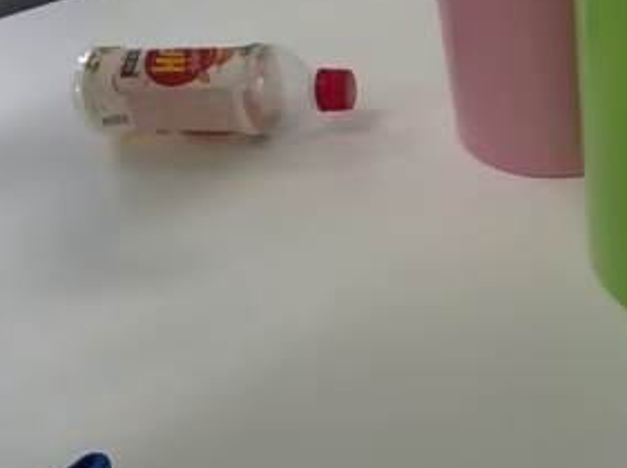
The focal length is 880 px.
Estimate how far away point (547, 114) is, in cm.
50.6
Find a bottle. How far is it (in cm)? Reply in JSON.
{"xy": [262, 90], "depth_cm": 58.7}
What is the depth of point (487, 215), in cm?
52.4
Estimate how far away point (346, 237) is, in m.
0.528
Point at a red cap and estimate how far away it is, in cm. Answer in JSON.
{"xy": [331, 90], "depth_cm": 59.5}
